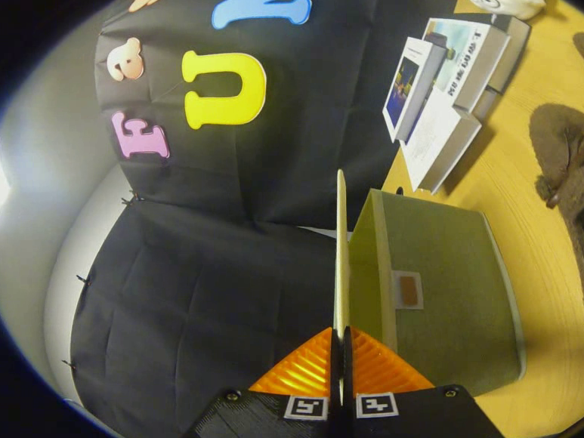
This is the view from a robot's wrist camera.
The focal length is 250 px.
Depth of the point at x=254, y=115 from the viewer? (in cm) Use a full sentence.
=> The point at x=254, y=115 has a depth from the camera of 75.0 cm.
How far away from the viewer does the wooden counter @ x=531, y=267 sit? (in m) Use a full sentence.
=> In camera coordinates, the wooden counter @ x=531, y=267 has a depth of 0.156 m.
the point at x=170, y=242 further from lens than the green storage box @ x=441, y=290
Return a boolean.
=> True
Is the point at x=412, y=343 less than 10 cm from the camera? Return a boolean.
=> False
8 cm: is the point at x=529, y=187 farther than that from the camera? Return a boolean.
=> True
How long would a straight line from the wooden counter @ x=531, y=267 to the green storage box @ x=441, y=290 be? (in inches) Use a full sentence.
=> Taking depth into account, the wooden counter @ x=531, y=267 and the green storage box @ x=441, y=290 are 4.3 in apart.
